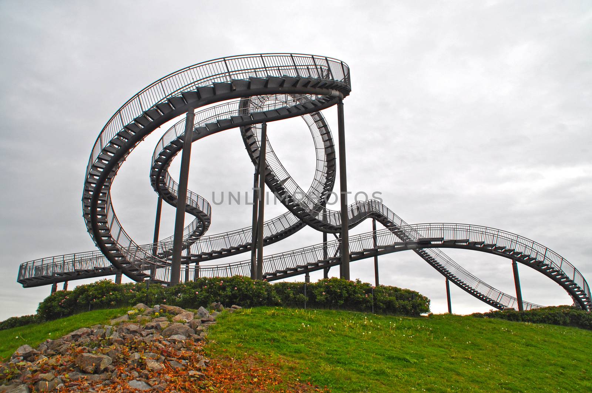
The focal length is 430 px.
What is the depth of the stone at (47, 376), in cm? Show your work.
Edges: (38, 378), (54, 375)
Physical size ≈ 34.7 cm
Apparent size = √((54 − 38)² + (378 − 375)²) = 16 px
Distance = focal length × physical size / apparent size = 430 × 34.7 / 16 = 932.6 cm
